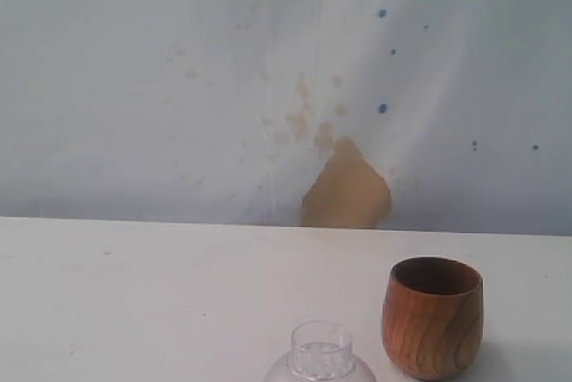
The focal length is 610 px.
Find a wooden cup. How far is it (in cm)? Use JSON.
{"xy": [432, 318], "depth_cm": 43.6}
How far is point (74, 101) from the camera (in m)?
0.774
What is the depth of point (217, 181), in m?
0.804
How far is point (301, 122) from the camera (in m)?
0.762
